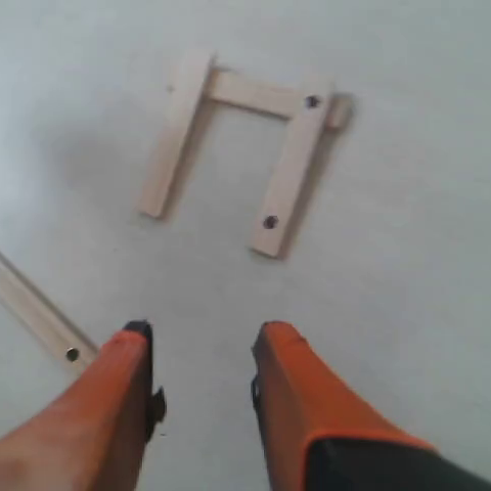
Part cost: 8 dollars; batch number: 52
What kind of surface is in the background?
A plain, light grey surface
Give the straight-line distance between the loose stick at pixel (29, 307) and the tool tip.
21.4 cm.
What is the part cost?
The part cost is 8 dollars.
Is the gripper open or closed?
The gripper is open, with a gap between its fingers.
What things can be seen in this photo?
Flat wooden sticks and gripper fingers
